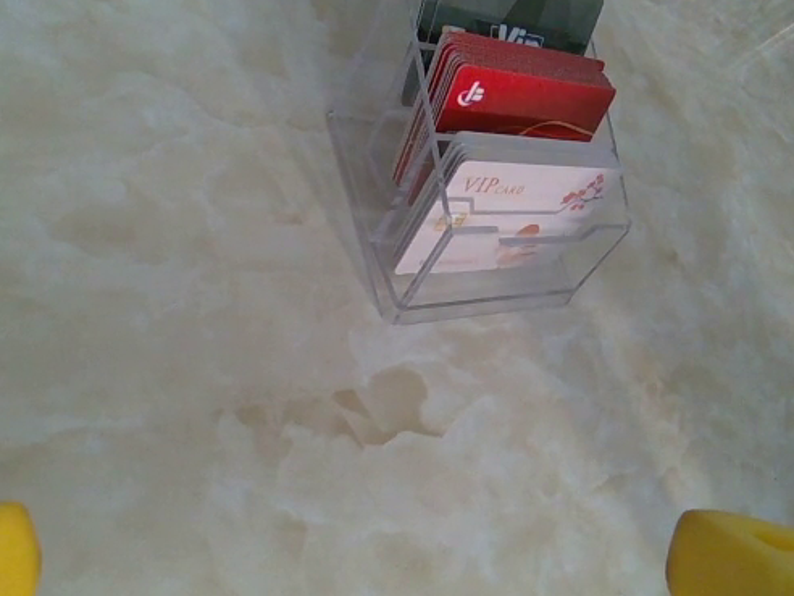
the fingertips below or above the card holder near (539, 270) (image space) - below
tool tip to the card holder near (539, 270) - 0.219 metres
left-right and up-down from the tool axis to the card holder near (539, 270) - right by 0.085 metres; down by 0.040 metres
